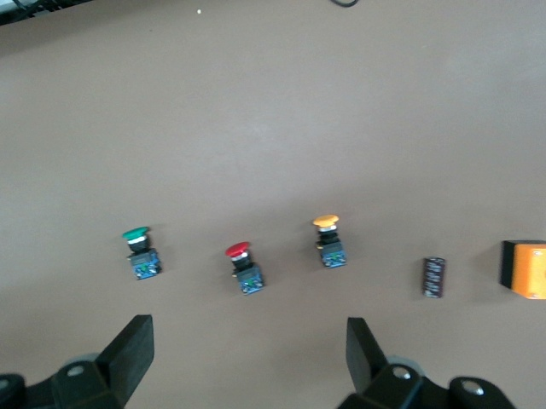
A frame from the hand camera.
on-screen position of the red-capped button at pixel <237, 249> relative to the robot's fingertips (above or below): above
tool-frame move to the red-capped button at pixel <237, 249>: 0.044 meters to the left / 0.049 meters down / 0.350 meters forward
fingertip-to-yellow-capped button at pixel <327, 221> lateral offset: 0.094 meters to the right
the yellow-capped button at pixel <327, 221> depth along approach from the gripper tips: 0.348 meters
